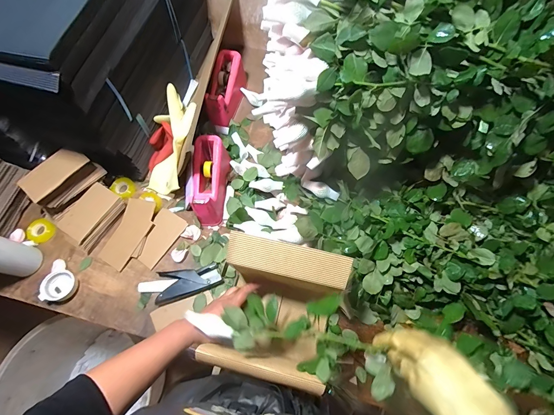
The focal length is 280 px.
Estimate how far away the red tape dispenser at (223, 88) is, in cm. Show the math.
Endpoints: (237, 51), (215, 126)
Real size ≈ 22.4 cm
Apparent size = √((237 − 215)² + (126 − 51)²) = 78 px
Distance from the camera = focal length × real size ÷ apparent size = 280 × 22.4 ÷ 78 = 80.4 cm
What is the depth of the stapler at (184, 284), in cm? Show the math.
Endpoints: (154, 301), (223, 280)
Real size ≈ 16.4 cm
Apparent size = √((223 − 154)² + (301 − 280)²) = 72 px
Distance from the camera = focal length × real size ÷ apparent size = 280 × 16.4 ÷ 72 = 63.8 cm
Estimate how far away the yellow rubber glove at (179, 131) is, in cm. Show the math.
Endpoints: (173, 85), (151, 189)
Real size ≈ 28.0 cm
Apparent size = √((173 − 151)² + (189 − 85)²) = 106 px
Distance from the camera = focal length × real size ÷ apparent size = 280 × 28.0 ÷ 106 = 74.0 cm
